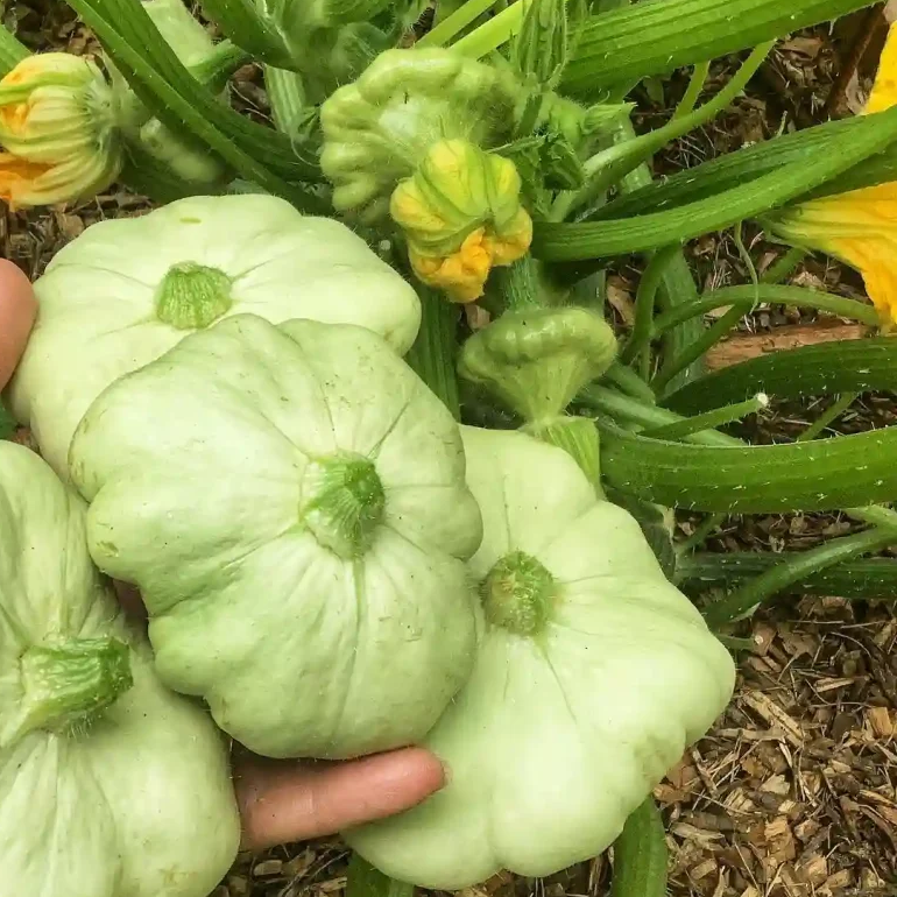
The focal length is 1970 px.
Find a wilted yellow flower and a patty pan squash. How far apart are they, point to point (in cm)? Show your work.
Wilted yellow flower: pixel (42, 131), depth ≈ 46.7 cm
Patty pan squash: pixel (556, 680), depth ≈ 42.9 cm
Difference across the image ≈ 17.3 cm
Depth difference = 46.7 - 42.9 = 3.8 cm
Distance = √(difference across the image² + depth difference²) = √(17.3² + 3.8²) = 17.7 cm
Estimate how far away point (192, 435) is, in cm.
38.8
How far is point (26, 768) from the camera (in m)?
0.388
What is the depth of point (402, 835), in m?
0.428
